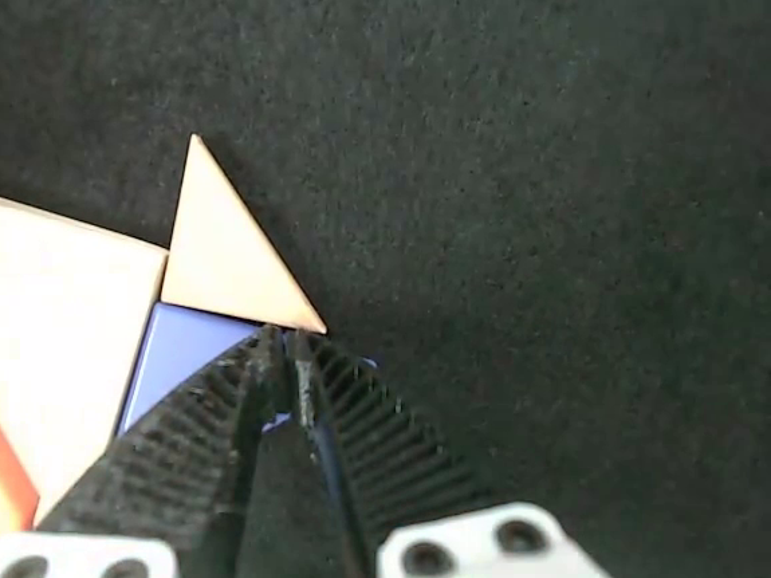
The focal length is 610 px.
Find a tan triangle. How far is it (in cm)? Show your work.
Position in the image: (227, 270)
Opposite edges: (162, 298), (262, 231)
Apparent size = √((262 − 162)² + (298 − 231)²) = 120 px
Actual size ≈ 2.5 cm
Distance = focal length × actual size ÷ apparent size = 610 × 2.5 ÷ 120 = 12.7 cm
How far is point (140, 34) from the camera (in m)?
0.130
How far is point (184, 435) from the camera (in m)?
0.097
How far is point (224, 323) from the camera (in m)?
0.128
